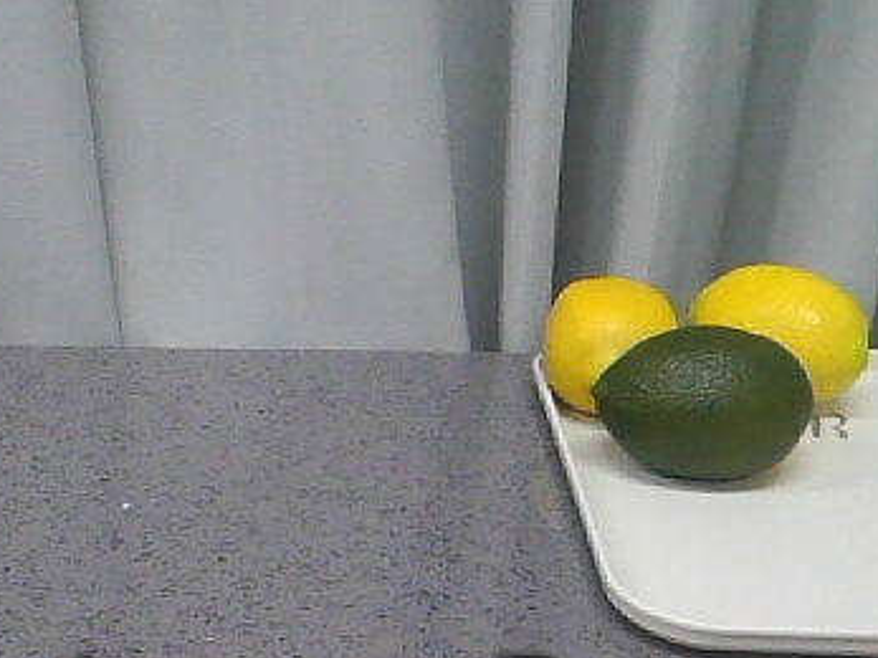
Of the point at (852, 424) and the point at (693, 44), the point at (693, 44) is higher.
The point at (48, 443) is 0 millimetres above the work surface.
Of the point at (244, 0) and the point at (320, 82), the point at (244, 0) is higher.
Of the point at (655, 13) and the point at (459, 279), the point at (655, 13) is higher.
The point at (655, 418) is 37 millimetres above the work surface.
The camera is 247 millimetres above the work surface.
